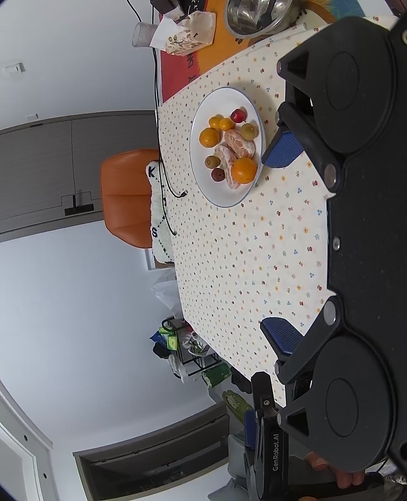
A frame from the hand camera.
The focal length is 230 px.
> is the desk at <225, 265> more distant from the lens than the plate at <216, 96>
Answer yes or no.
Yes
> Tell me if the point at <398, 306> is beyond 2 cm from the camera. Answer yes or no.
Yes
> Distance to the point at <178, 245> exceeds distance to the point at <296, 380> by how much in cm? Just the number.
62.4
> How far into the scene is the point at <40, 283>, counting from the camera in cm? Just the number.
150.6
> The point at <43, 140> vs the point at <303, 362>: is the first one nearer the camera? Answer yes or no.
No
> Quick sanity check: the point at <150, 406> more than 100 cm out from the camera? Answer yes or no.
Yes
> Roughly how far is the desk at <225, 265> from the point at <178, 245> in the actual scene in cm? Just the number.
24.4
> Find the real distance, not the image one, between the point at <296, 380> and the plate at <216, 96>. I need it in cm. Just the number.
40.6
